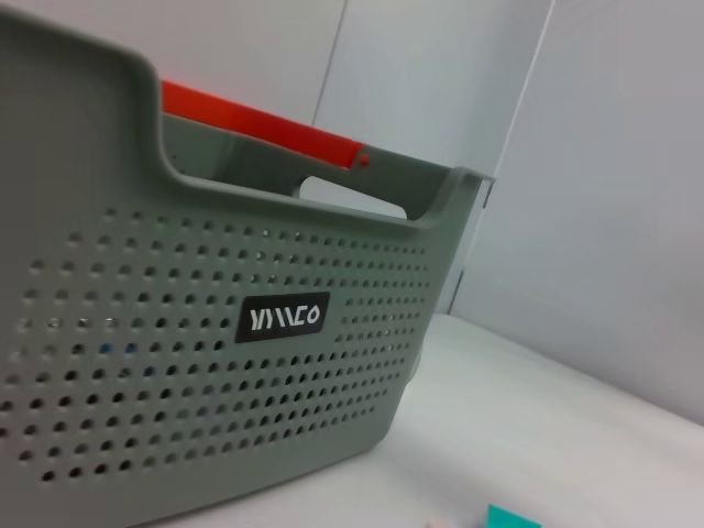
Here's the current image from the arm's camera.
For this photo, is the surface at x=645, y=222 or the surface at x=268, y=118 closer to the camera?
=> The nearer one is the surface at x=268, y=118.
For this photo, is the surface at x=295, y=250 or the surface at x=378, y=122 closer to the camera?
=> The nearer one is the surface at x=295, y=250.
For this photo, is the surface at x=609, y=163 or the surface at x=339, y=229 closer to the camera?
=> The nearer one is the surface at x=339, y=229.
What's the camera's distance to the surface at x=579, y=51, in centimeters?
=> The camera is 87.0 centimetres from the surface at x=579, y=51.
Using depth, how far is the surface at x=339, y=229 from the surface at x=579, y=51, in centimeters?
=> Approximately 68.4 centimetres.
